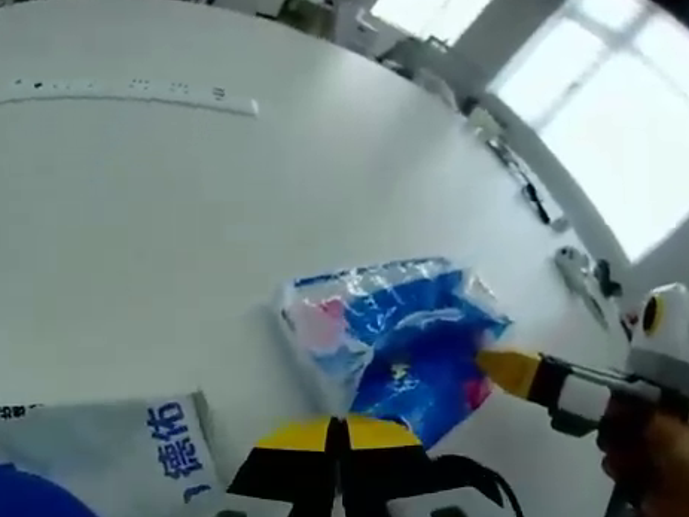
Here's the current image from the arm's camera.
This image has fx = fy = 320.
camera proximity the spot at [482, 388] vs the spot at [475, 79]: spot at [482, 388]
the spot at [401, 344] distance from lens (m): 0.161
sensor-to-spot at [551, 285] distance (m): 0.473
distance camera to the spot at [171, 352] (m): 0.122
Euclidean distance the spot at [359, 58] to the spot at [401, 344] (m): 0.862
